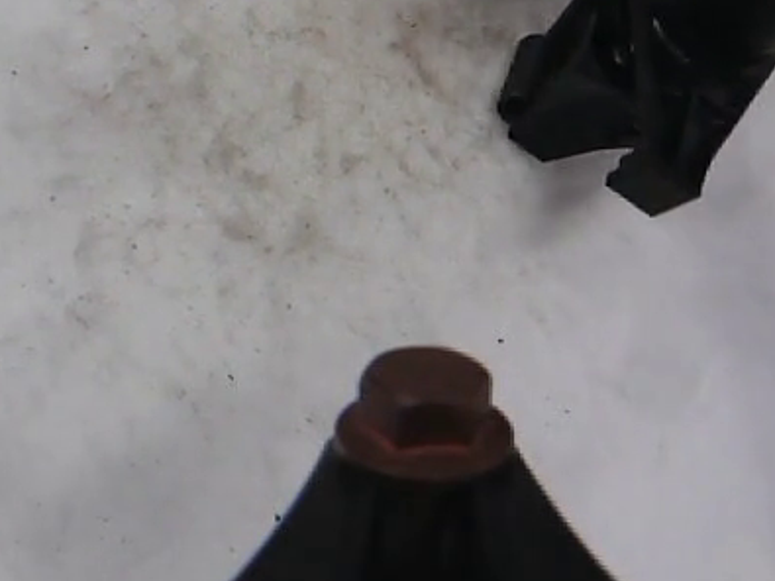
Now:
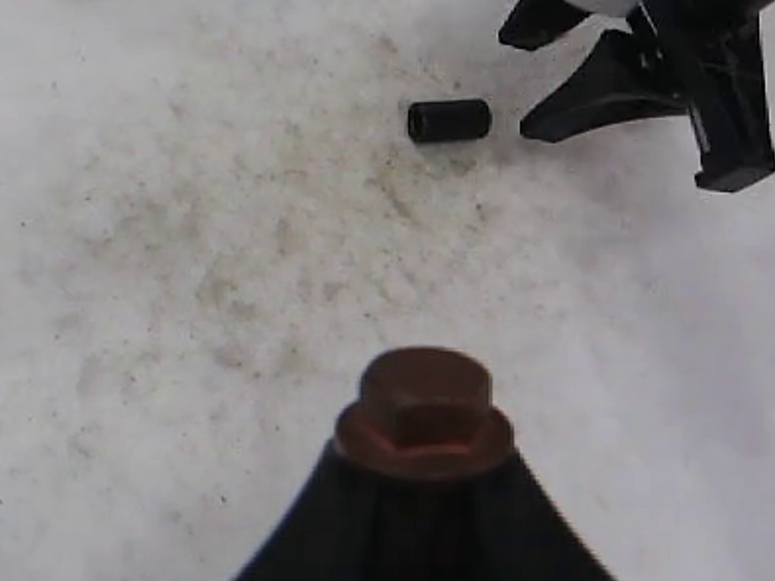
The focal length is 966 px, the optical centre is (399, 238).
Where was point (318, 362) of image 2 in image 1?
[334, 238]
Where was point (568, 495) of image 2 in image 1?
[589, 387]
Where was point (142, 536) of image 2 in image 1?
[145, 413]
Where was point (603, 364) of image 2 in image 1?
[632, 252]
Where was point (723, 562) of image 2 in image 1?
[743, 459]
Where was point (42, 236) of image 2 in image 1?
[35, 87]
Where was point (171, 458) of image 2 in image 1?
[176, 333]
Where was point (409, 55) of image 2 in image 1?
out of view
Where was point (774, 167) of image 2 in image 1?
moved
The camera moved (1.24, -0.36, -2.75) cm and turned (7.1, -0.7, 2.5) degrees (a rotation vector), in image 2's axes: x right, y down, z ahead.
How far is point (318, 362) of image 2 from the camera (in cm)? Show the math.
Same point in image 1: (334, 238)
Lens distortion: small
Corrected for the turn = (334, 238) rotated by (-7.1, 0.7, -2.5) degrees = (348, 361)
Parallax in x = 348 - 318 = 30 px
Pixels from centre = 348 - 399 = -51 px
Depth = (focal length * move right - pixels from centre * move ahead) / parallax = (966 * 1.24 - (-51) * (-2.75)) / 30 = (1197.84 - 140.25) / 30 = 1057.59 / 30 = 35.3 cm
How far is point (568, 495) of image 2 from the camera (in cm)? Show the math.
Same point in image 1: (589, 387)
Lens distortion: small
Corrected for the turn = (589, 387) rotated by (-7.1, 0.7, -2.5) degrees = (616, 504)
Parallax in x = 616 - 568 = 48 px
Pixels from centre = 616 - 399 = 217 px
Depth = (focal length * move right - pixels from centre * move ahead) / parallax = (966 * 1.24 - 217 * (-2.75)) / 48 = (1197.84 - (-596.75)) / 48 = 1794.59 / 48 = 37.4 cm
